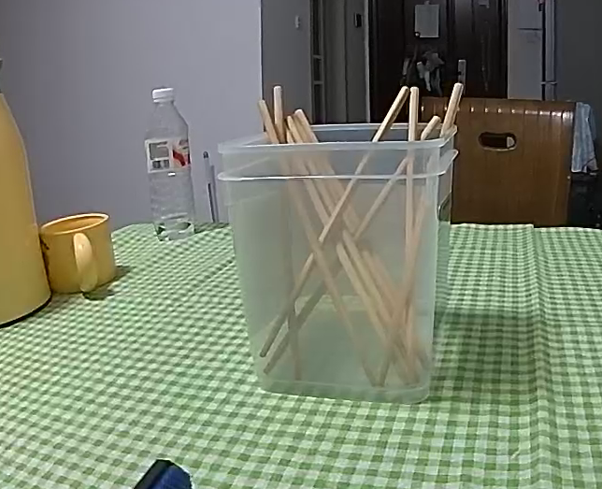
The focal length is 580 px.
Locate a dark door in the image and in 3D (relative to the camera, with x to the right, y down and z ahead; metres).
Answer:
(437, 19), at (1.076, -1.939, 4.559)

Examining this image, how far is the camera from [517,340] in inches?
17.46

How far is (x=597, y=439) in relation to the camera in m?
0.30

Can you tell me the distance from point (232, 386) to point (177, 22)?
2.91 meters

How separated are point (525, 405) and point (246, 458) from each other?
18.7 centimetres

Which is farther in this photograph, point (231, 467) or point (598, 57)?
point (598, 57)

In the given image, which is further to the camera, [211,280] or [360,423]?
[211,280]

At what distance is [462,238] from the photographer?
0.74 metres

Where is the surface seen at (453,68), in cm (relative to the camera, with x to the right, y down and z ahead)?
(123.8, -151.0, 461.5)

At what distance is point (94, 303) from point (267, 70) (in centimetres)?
253.8

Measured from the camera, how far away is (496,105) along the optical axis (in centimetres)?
137.8

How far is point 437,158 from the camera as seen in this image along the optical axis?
0.33 metres

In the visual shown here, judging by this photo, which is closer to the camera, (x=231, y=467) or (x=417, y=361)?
(x=231, y=467)

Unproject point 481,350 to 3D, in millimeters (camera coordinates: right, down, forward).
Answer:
(143, 84, 438)

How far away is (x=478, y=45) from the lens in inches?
177.09

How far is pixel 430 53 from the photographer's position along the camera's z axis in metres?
4.65

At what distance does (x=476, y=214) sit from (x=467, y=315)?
0.95 m

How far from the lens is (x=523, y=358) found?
16.34 inches
